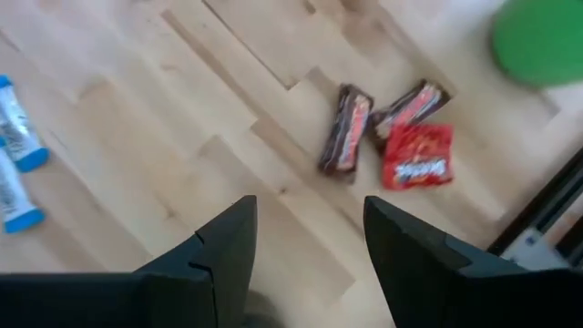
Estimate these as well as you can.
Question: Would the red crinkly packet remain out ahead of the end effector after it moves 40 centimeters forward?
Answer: Nope.

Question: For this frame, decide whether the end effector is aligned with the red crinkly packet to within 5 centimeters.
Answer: Nope.

